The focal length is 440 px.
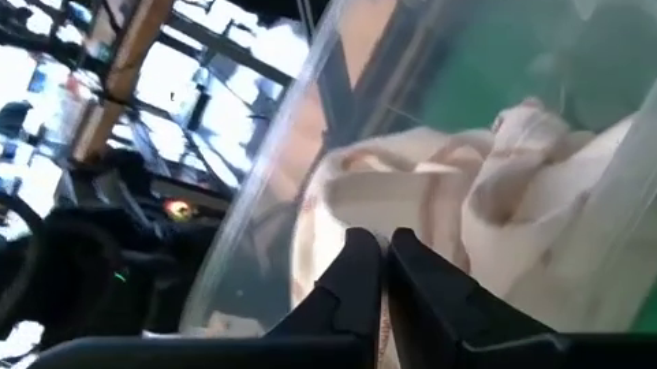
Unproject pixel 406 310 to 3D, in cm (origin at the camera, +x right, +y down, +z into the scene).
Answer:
(1.5, 2.4, 8.4)

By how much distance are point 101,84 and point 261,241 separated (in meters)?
1.44

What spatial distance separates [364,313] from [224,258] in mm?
328

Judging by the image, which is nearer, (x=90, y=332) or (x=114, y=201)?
(x=90, y=332)

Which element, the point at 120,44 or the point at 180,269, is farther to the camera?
the point at 120,44

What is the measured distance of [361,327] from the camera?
2.41 inches

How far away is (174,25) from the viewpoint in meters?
1.65

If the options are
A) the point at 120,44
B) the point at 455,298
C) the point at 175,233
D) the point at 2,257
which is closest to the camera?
the point at 455,298

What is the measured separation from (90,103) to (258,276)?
1529mm

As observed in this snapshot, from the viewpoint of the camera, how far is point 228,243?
386 millimetres

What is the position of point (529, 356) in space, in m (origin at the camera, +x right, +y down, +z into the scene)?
(0.019, 0.016, 0.041)

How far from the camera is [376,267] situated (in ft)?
0.27

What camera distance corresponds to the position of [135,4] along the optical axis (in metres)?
1.52

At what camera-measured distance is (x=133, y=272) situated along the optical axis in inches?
11.88

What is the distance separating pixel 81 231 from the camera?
293mm

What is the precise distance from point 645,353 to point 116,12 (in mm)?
1888

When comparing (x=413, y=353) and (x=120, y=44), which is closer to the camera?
(x=413, y=353)

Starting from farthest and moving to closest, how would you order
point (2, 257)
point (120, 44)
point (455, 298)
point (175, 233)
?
point (120, 44) > point (175, 233) > point (2, 257) > point (455, 298)

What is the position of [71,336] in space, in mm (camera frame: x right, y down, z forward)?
(-158, 94, 276)

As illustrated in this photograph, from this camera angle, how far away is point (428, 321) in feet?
0.23

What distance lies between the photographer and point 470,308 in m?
0.07

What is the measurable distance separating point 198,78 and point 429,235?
9.266 ft

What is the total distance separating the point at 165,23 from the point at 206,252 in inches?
55.57
